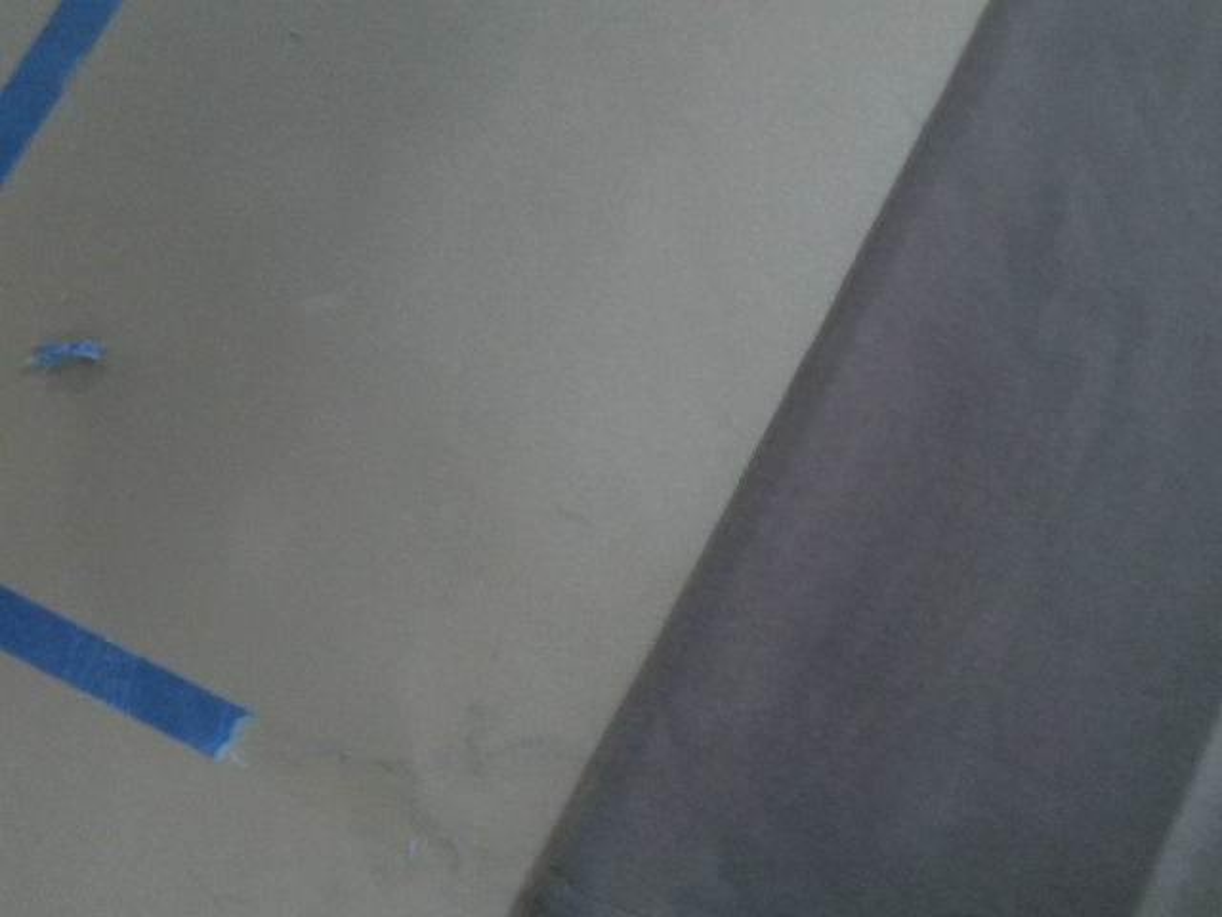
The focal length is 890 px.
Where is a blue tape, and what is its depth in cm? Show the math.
Pixel: (79, 658)
Opposite edges: (99, 700), (125, 649)
Size in pixels = sqrt((125 - 99)**2 + (700 - 649)**2) = 57 px
Actual size ~ 1.0 cm
Distance from the camera = focal length * actual size / size in pixels = 890 * 1.0 / 57 = 15.6 cm
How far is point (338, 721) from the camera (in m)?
0.165
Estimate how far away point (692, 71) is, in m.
0.182
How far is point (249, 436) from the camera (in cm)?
16.8
